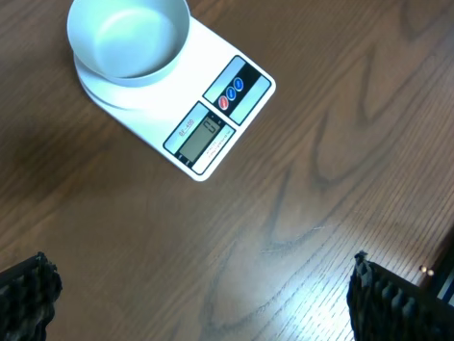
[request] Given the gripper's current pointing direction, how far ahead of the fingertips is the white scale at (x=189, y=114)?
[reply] 0.274m
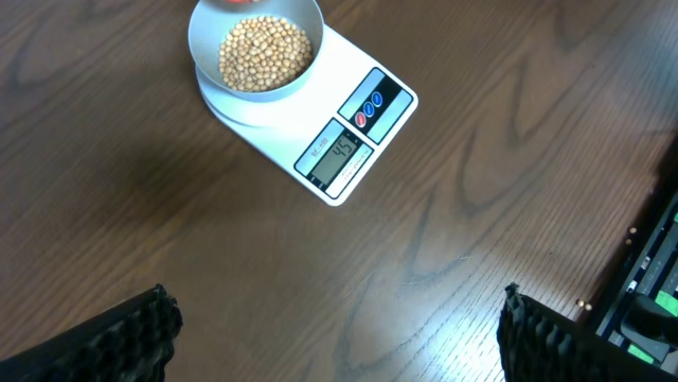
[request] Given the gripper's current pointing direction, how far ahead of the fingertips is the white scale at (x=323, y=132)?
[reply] 0.274m
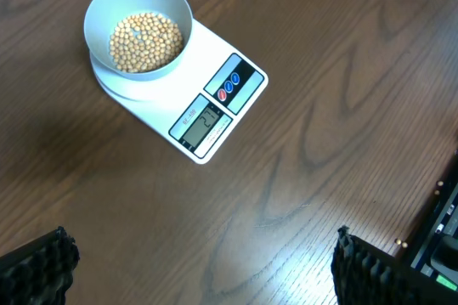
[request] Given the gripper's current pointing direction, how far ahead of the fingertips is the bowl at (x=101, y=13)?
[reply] 0.285m
